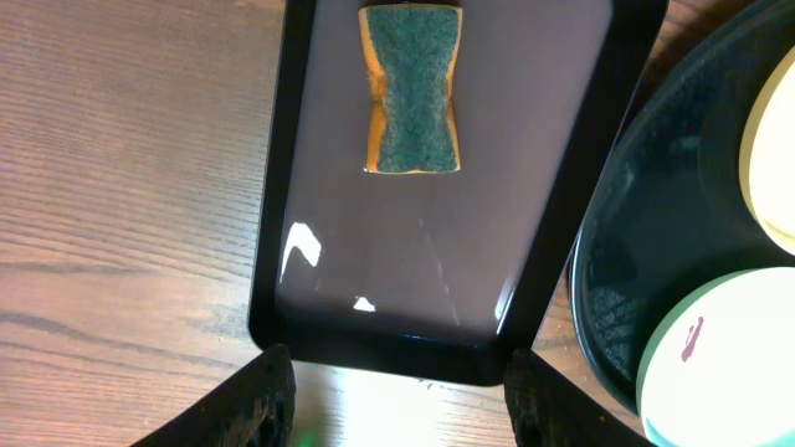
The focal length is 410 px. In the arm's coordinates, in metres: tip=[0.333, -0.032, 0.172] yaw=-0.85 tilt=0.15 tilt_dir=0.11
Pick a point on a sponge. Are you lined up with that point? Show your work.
Sponge: pixel (410, 31)
Spot straight below the gripper: (375, 186)
Gap right in the image: about 0.018 m
Gap up in the image: about 0.090 m
Image right, in the arm's axes = (cos(yaw), sin(yaw)) = (cos(-0.85), sin(-0.85)) = (0.660, -0.751)
Image up, in the arm's axes = (-sin(yaw), cos(yaw)) = (0.751, 0.660)
Move = gap right * image right + gap up * image up = 0.018 * (0.660, -0.751) + 0.090 * (0.751, 0.660) = (0.079, 0.046) m
Target = tip + move = (0.333, -0.032) + (0.079, 0.046) = (0.412, 0.014) m
Length of the move = sqrt(0.079^2 + 0.046^2) = 0.091 m
Lined up (within 0.02 m)? 0.091 >= 0.02, so no
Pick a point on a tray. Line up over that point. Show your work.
Tray: pixel (672, 234)
Spot straight below the gripper: (375, 186)
Gap right in the image: about 0.214 m
Gap up in the image: about -0.036 m
Image right, in the arm's axes = (cos(yaw), sin(yaw)) = (cos(-0.85), sin(-0.85)) = (0.660, -0.751)
Image up, in the arm's axes = (-sin(yaw), cos(yaw)) = (0.751, 0.660)
Move = gap right * image right + gap up * image up = 0.214 * (0.660, -0.751) + (-0.036) * (0.751, 0.660) = (0.114, -0.184) m
Target = tip + move = (0.333, -0.032) + (0.114, -0.184) = (0.447, -0.216) m
Length of the move = sqrt(0.114^2 + (-0.184)^2) = 0.216 m
Lined up already (within 0.02 m)? 0.216 >= 0.02, so no
